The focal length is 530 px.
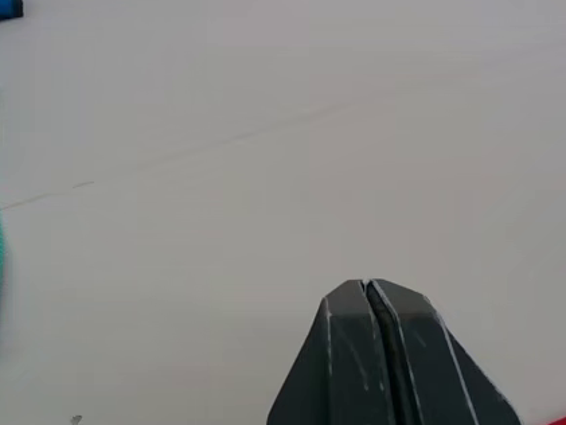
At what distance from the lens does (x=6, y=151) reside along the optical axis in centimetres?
28.4

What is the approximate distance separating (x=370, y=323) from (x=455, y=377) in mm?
14

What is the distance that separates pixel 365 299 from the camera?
7.9cm

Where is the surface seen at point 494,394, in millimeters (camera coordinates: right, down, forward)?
(26, 22, 62)

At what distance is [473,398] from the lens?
6.1 cm

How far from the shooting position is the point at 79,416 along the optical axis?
14.1 cm

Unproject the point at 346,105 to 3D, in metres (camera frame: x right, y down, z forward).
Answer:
(0.034, -0.057, 0.290)

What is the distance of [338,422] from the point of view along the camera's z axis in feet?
0.185

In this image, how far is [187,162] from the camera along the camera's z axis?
0.257 meters

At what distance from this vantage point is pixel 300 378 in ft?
0.216

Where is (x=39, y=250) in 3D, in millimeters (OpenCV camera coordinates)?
(-93, 15, 207)

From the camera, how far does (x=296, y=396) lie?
0.209 feet

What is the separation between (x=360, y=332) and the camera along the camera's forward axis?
0.229ft
